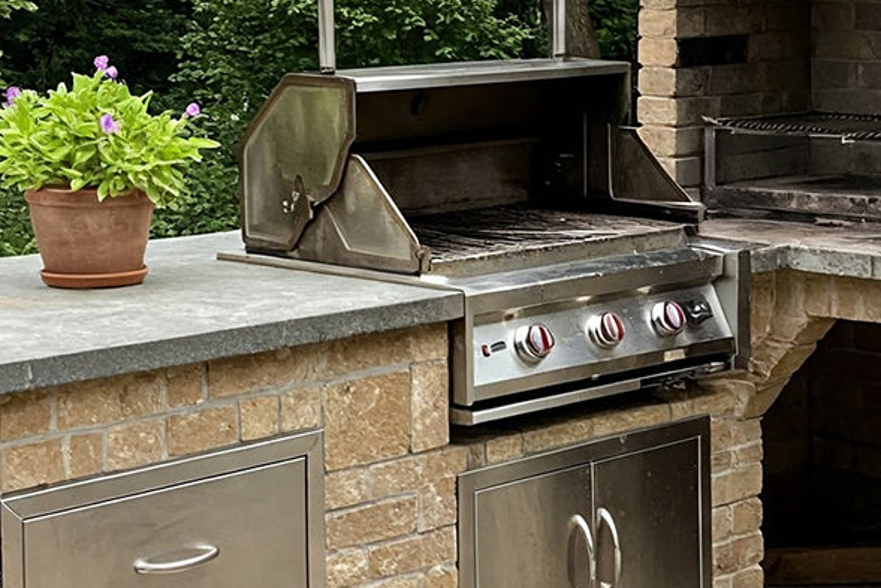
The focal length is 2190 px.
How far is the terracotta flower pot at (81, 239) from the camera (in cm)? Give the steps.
Edge pixels: (27, 207), (154, 207)
Actual size ≈ 26.3 cm
Size in the image = 154 - 27 = 127 px
Distance = focal length * actual size / size in the image = 2190 * 26.3 / 127 = 453.5 cm
